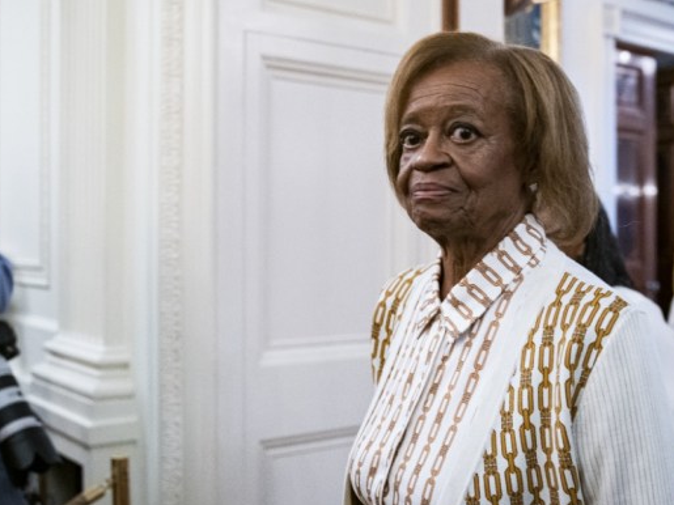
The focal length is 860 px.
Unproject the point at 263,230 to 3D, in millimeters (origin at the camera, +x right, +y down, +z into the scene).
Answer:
(-177, -53, 2089)

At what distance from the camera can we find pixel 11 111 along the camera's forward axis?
2656 millimetres

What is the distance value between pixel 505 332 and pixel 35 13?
6.51 ft

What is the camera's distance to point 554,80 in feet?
3.36

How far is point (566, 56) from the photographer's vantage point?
4.05m

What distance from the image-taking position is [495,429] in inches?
36.2

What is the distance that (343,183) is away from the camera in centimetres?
223

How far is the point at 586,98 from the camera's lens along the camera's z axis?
4.15 m

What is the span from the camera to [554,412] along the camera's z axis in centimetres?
91

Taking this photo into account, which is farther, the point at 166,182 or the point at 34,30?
the point at 34,30

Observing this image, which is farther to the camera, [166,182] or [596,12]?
[596,12]

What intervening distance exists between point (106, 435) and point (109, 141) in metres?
0.71

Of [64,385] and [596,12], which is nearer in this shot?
[64,385]

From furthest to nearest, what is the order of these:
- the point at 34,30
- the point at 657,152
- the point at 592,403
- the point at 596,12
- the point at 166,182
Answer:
the point at 657,152 → the point at 596,12 → the point at 34,30 → the point at 166,182 → the point at 592,403

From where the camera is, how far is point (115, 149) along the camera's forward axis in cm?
216

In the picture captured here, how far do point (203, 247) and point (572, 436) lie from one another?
124 centimetres

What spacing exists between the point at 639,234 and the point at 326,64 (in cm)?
305

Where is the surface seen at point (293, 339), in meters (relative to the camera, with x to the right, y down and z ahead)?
(-0.11, 0.22, 2.14)

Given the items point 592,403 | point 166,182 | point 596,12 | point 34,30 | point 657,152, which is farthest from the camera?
point 657,152

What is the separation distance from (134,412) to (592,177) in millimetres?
1381

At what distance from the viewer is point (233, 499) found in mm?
2044

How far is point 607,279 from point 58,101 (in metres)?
1.54

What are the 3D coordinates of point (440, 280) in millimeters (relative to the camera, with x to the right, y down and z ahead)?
(140, 38, 1161)
